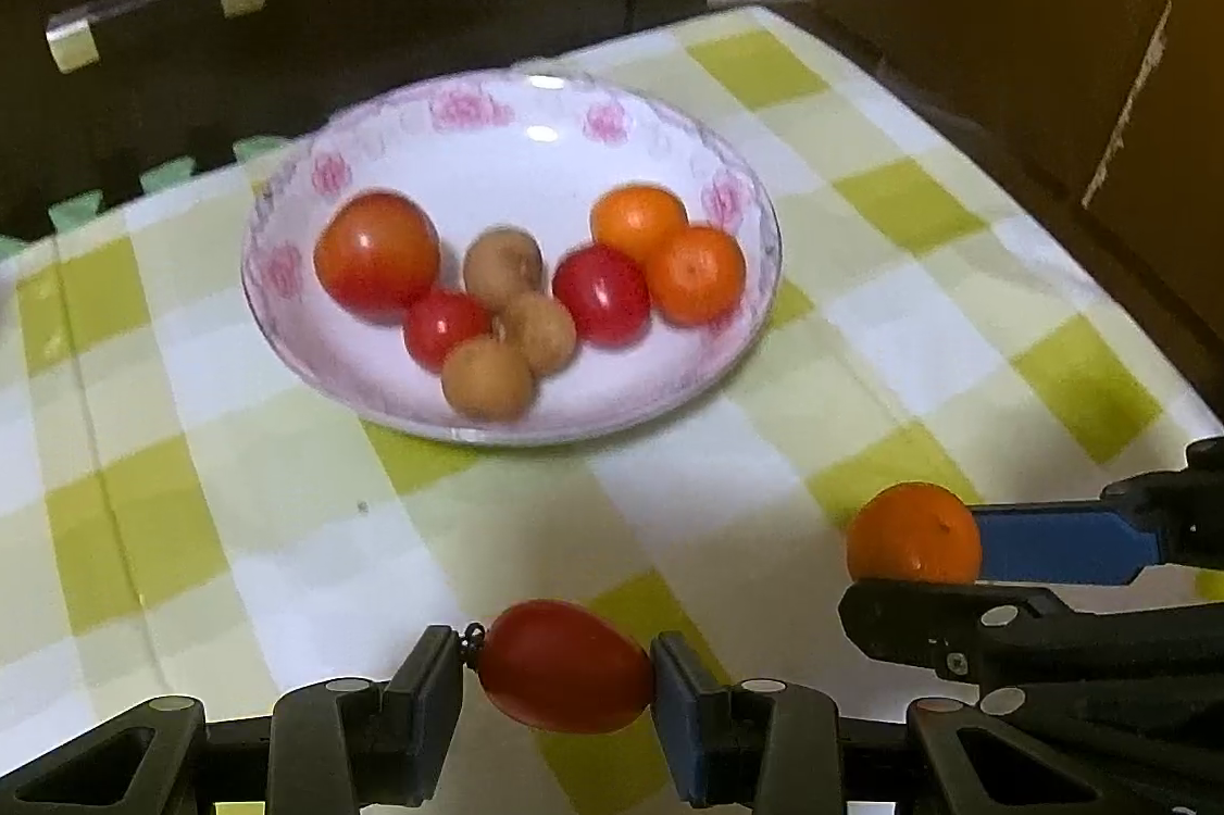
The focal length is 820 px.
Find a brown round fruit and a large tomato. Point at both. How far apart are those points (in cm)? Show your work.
Brown round fruit: at (487, 383), depth ~ 23.0 cm
Large tomato: at (378, 255), depth ~ 24.3 cm
Gap across the image ~ 5.5 cm
Depth gap = 24.3 - 23.0 = 1.3 cm
Total distance = sqrt(gap across the image**2 + depth gap**2) = sqrt(5.5**2 + 1.3**2) = 5.7 cm
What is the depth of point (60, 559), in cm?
22.3
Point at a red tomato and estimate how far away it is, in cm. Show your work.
Position in the image: (553, 667)
Edges: (545, 728), (589, 613)
Span in pixels = sqrt((589 - 545)**2 + (728 - 613)**2) = 123 px
True span ~ 2.3 cm
Depth = focal length * true span / span in pixels = 820 * 2.3 / 123 = 15.3 cm
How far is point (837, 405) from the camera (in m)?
0.269
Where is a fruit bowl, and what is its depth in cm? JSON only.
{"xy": [482, 147], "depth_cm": 31.4}
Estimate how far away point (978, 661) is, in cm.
13.0
